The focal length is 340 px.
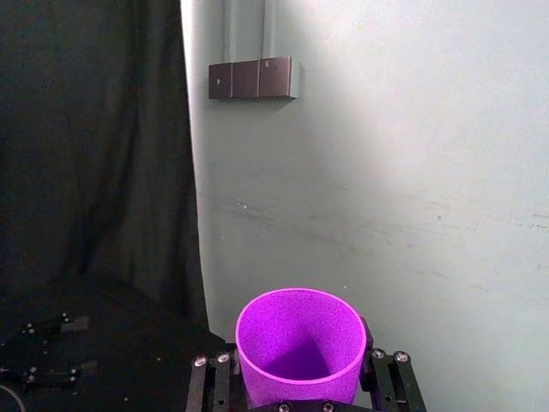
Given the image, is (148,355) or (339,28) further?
(339,28)

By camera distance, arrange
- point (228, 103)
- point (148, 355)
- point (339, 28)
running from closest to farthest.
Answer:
point (148, 355)
point (339, 28)
point (228, 103)

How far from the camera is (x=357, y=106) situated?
2.345 ft

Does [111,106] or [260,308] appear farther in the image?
[111,106]

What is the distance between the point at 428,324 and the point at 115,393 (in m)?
0.597

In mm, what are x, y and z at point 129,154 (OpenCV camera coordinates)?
(-392, -142, 910)

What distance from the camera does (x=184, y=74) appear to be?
914 millimetres

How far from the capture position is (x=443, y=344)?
68.8 cm

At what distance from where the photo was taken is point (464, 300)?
65.1cm

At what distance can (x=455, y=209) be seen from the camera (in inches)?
24.96

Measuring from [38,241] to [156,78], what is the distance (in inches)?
19.52

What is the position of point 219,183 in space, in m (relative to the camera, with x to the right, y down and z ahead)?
(-0.160, -0.068, 0.988)

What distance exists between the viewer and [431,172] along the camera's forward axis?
0.650 metres

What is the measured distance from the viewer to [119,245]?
0.936 meters

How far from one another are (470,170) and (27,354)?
73.2 cm

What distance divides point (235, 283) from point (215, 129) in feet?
1.508

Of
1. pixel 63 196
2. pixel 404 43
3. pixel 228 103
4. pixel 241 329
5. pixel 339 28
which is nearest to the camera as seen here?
pixel 241 329

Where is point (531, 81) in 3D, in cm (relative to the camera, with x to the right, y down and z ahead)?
(41.5, -20.1, 54.0)

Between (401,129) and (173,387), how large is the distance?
61.9 centimetres

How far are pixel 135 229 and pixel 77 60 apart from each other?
44.3cm

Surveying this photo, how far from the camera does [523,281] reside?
0.589m

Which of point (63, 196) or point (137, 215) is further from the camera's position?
point (137, 215)

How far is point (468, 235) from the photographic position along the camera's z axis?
0.628 m
